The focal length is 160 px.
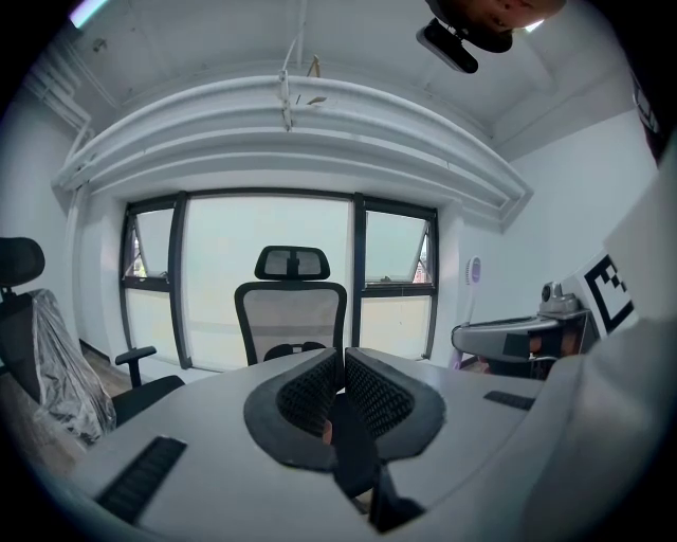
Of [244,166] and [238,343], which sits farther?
[238,343]

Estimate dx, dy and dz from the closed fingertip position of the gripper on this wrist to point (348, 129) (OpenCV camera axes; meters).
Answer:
(0.057, -0.987, 0.754)

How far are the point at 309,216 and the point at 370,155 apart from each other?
2.452 ft

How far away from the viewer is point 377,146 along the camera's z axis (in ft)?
3.392

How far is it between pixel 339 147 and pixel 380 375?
142.6 cm

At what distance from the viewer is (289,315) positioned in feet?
2.329

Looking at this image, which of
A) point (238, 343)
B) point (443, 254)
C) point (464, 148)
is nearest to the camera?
point (464, 148)

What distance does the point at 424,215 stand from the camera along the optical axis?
1545mm

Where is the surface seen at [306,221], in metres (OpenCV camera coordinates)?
(-0.291, -0.432, 1.387)

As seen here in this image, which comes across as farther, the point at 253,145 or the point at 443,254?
the point at 443,254

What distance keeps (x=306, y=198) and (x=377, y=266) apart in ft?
3.022

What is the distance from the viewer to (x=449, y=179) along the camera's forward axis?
4.279 ft

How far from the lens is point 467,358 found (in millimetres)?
1388

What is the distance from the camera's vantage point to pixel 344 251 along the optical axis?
145.0cm

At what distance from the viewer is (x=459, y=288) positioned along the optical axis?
1.294 m

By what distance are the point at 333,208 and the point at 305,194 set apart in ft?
0.943

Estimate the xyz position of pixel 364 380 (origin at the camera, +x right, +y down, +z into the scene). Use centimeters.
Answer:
(1.4, 6.1, 7.8)

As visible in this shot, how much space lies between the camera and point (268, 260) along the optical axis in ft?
2.348

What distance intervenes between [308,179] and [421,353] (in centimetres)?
209.0

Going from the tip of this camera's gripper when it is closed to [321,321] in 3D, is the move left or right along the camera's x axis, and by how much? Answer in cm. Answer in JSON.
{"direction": "left", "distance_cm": 9.4}

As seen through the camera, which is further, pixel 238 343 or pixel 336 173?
pixel 238 343

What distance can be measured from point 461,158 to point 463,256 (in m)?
0.887

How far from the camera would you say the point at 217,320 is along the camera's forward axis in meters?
1.244

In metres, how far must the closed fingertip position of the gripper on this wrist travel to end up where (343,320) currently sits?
0.713

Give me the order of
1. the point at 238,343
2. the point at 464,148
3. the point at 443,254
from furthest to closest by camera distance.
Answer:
the point at 443,254, the point at 238,343, the point at 464,148

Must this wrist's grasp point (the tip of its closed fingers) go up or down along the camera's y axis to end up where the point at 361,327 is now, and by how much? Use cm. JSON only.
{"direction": "down", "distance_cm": 48.1}

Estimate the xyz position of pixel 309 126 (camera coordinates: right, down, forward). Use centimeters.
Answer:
(-19.1, -93.8, 83.1)
